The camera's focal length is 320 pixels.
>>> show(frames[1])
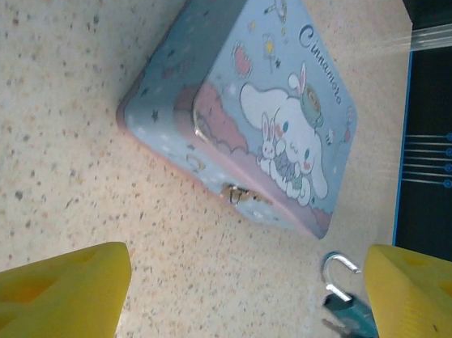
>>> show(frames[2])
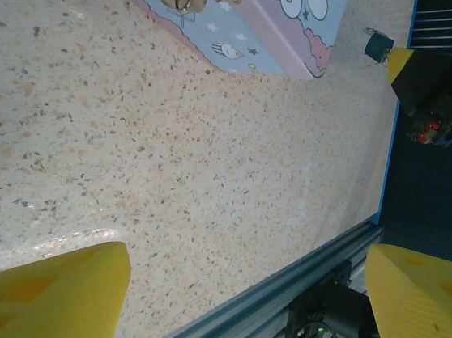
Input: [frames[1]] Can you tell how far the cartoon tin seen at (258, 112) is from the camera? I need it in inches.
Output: 7.2
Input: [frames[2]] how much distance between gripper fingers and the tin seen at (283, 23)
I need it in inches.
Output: 4.1
